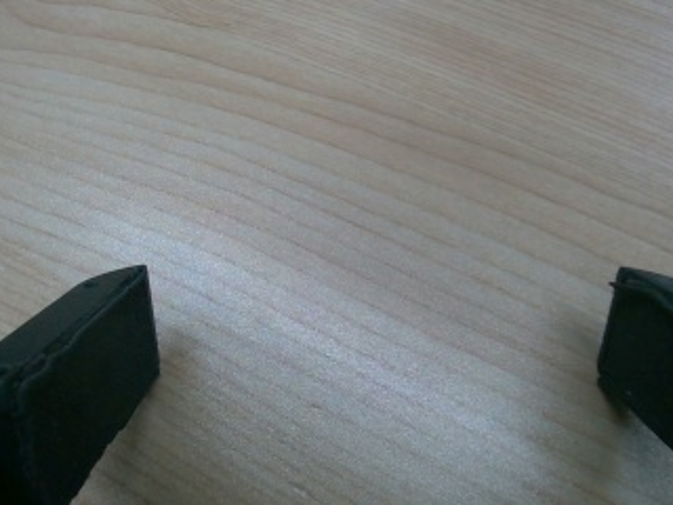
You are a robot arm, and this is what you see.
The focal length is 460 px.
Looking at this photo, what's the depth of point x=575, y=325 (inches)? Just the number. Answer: 4.1
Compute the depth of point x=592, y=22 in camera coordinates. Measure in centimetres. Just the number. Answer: 14.5
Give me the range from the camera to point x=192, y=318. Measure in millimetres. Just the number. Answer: 105
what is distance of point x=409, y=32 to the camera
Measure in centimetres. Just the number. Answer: 14.4
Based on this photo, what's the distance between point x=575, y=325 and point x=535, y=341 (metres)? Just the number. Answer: 0.011
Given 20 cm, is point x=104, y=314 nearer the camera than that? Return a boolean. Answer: true
